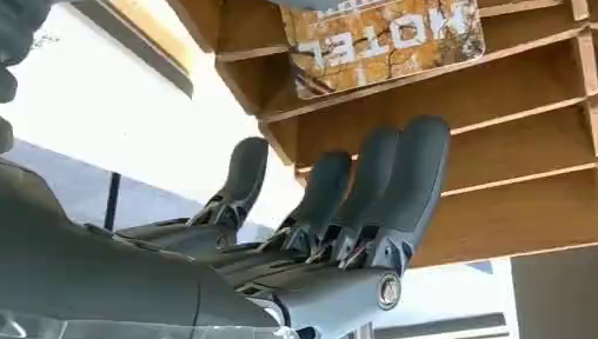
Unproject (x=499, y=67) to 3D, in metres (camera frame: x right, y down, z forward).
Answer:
(0.068, -0.034, 0.164)

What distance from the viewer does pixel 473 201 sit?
20.5 centimetres

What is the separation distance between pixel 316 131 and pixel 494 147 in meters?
0.066

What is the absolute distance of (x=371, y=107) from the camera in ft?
0.608

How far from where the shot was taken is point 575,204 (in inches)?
7.18

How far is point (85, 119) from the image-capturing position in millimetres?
317

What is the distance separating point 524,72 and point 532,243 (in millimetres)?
69

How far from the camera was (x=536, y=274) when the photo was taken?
0.271m

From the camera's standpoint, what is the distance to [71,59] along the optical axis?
261mm

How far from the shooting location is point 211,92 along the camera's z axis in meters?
0.329

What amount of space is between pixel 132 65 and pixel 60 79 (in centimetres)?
4.0

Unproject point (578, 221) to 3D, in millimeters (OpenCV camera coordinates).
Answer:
(105, 20, 180)

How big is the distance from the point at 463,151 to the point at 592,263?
131 mm

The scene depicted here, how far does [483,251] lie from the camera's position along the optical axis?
19.7 centimetres

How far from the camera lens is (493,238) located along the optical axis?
0.644ft

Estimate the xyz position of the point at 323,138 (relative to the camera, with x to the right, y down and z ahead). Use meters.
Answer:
(0.009, -0.012, 0.189)
